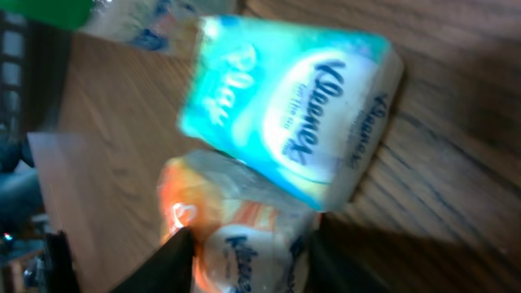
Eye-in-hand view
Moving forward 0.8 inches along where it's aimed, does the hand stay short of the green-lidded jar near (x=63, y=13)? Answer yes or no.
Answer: yes
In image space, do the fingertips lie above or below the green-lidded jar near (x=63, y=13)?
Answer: below
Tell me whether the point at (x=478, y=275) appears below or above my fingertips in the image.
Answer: below
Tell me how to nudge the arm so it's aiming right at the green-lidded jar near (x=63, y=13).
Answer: left by 2.8 inches and up by 3.0 inches
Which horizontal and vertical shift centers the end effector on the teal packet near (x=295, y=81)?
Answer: right by 0.4 inches and up by 2.2 inches
